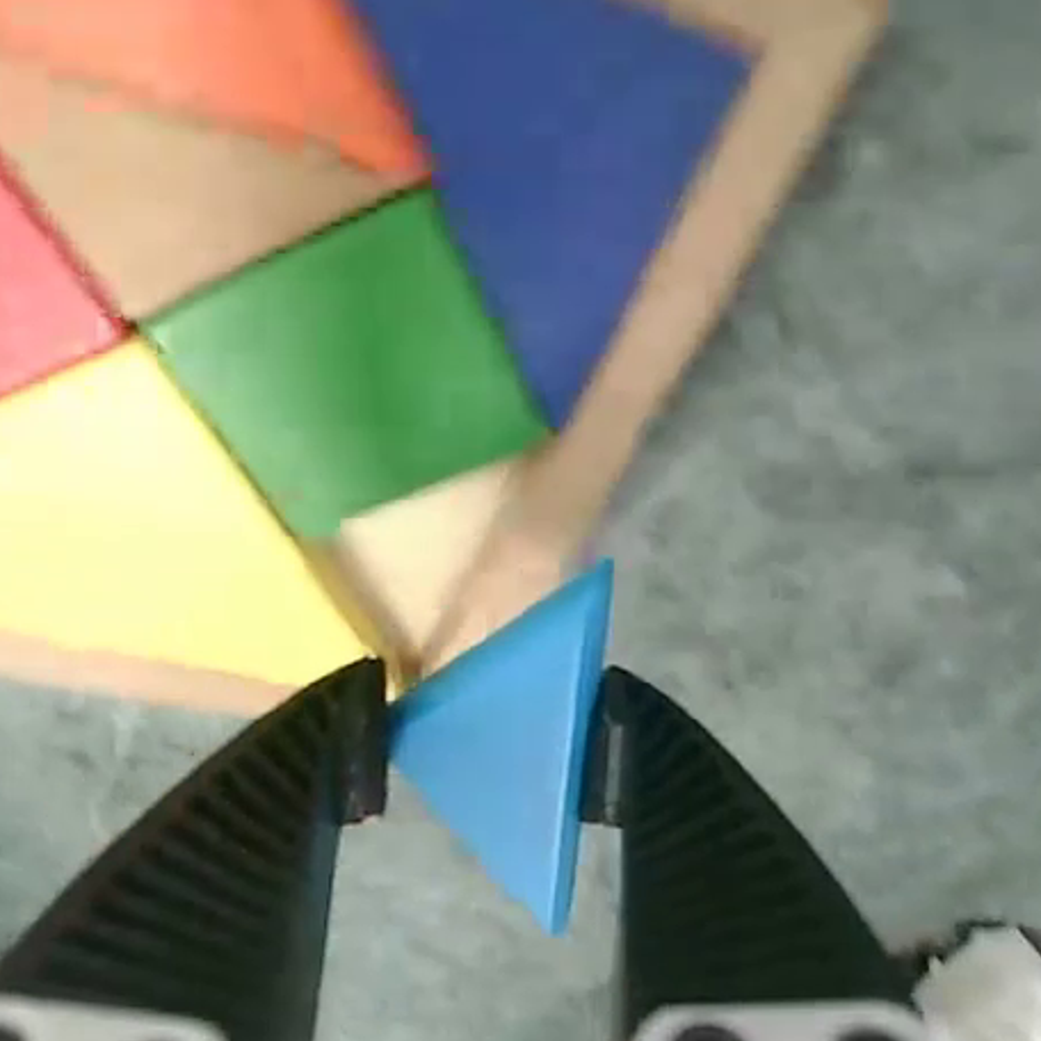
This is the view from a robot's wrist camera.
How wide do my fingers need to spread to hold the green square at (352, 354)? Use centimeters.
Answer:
3.8cm
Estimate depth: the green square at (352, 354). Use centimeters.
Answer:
12.5cm
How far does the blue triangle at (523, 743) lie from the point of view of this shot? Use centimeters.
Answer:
11.6cm
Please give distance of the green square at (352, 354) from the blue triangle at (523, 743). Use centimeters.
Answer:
5.0cm
